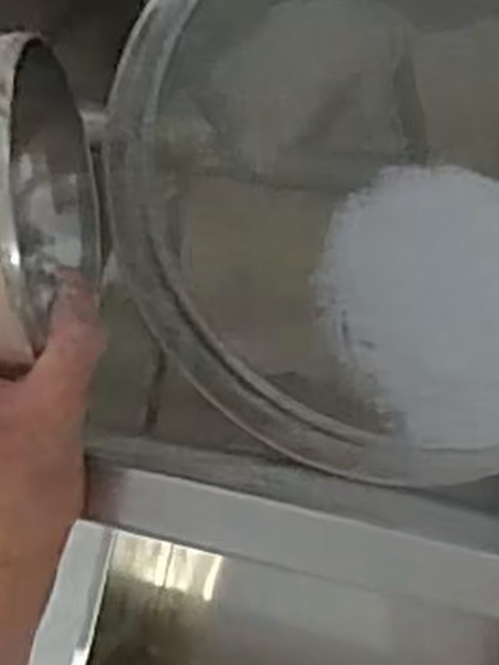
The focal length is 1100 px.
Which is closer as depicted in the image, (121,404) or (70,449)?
(70,449)

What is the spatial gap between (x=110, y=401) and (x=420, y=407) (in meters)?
0.415

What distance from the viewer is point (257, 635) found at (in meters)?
1.358

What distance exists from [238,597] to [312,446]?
2.618ft

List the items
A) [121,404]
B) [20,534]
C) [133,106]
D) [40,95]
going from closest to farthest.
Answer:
1. [20,534]
2. [40,95]
3. [133,106]
4. [121,404]

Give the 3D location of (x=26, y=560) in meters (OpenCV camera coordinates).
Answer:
(-0.090, 0.093, 0.455)

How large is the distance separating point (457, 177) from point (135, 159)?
17.3 centimetres

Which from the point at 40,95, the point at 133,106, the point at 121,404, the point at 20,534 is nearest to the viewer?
the point at 20,534

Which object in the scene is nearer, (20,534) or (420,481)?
(20,534)

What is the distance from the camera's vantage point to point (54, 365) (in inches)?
18.08

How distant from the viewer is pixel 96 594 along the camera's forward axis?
1242 millimetres

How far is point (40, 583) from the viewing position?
0.460 m

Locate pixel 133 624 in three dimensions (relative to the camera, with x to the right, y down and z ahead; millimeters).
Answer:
(-141, 360, 1359)

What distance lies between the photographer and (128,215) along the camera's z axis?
610mm

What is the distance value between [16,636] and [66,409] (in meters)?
0.094

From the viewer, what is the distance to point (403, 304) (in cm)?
59.6

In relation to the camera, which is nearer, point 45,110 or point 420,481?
point 45,110

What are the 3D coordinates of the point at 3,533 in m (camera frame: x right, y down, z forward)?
(-0.098, 0.081, 0.451)

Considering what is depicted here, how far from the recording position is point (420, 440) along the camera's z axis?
0.604m

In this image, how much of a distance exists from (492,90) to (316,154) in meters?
0.171

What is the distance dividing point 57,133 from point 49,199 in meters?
0.032

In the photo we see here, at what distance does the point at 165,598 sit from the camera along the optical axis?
4.478 ft

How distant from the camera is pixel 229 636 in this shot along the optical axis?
1.364 meters
